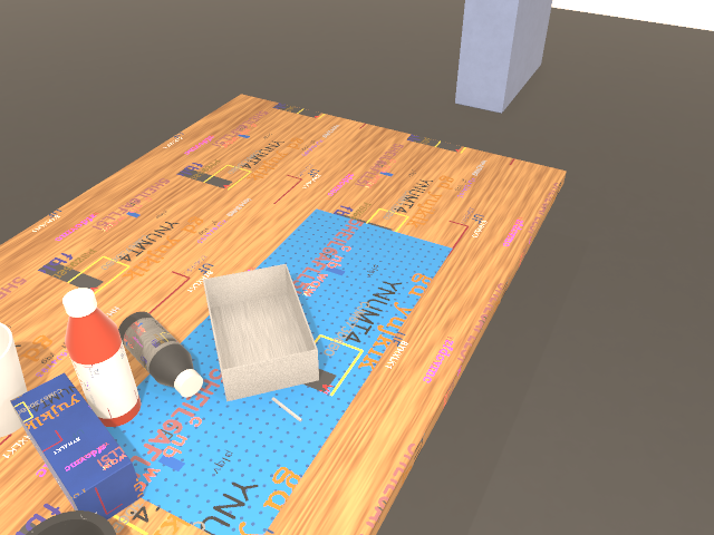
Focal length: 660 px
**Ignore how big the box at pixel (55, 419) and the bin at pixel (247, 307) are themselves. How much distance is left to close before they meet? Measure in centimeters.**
13cm

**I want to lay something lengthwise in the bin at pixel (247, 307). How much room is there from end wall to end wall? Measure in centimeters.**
17cm

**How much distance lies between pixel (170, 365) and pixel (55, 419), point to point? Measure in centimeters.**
13cm

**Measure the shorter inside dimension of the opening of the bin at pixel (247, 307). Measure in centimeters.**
11cm

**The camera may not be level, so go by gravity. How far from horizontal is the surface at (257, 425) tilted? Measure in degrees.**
0 degrees

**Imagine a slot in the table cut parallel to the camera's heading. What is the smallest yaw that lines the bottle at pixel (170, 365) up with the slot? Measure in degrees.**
43 degrees

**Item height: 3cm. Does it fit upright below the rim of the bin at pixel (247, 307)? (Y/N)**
Y

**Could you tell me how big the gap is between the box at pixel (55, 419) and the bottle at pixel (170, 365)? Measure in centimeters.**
8cm

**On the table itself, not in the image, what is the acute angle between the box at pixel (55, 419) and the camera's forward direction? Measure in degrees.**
42 degrees

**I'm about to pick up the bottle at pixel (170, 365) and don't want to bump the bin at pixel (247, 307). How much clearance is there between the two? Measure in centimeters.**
2cm

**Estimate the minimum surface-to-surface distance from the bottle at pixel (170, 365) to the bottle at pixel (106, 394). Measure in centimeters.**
2cm

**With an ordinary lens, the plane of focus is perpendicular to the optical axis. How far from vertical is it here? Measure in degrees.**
39 degrees

